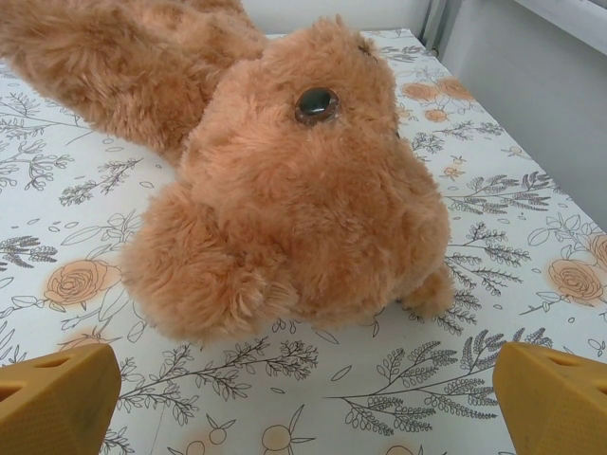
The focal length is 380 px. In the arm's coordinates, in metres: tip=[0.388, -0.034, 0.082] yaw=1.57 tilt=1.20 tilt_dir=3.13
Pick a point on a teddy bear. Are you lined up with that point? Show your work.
Teddy bear: at (300, 212)
Going straight down, the gripper lands at: (299, 435)
Offset right in the image ≈ -0.002 m
Offset up in the image ≈ 0.043 m
Image right, in the arm's axes = (cos(yaw), sin(yaw)) = (cos(1.57), sin(1.57)) = (0.001, 1.000)
Image up, in the arm's axes = (-sin(yaw), cos(yaw)) = (-1.000, 0.001)
Move = offset right × image right + offset up × image up = -0.002 × (0.001, 1.000) + 0.043 × (-1.000, 0.001) = (-0.043, -0.002) m
Goal = tip + move = (0.388, -0.034) + (-0.043, -0.002) = (0.345, -0.036) m
Length of the move = √((-0.043)² + (-0.002)²) = 0.043 m
Lined up (within 0.02 m)? 0.043 ≥ 0.02, so no
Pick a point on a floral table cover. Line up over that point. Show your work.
Floral table cover: at (396, 384)
Going straight down, the gripper lands at: (299, 435)
Offset right in the image ≈ 0.042 m
Offset up in the image ≈ 0.020 m
Image right, in the arm's axes = (cos(yaw), sin(yaw)) = (cos(1.57), sin(1.57)) = (0.001, 1.000)
Image up, in the arm's axes = (-sin(yaw), cos(yaw)) = (-1.000, 0.001)
Move = offset right × image right + offset up × image up = 0.042 × (0.001, 1.000) + 0.020 × (-1.000, 0.001) = (-0.020, 0.042) m
Goal = tip + move = (0.388, -0.034) + (-0.020, 0.042) = (0.368, 0.008) m
Length of the move = √((-0.020)² + 0.042²) = 0.047 m
Lined up to begin with (within 0.02 m)? 0.047 ≥ 0.02, so no
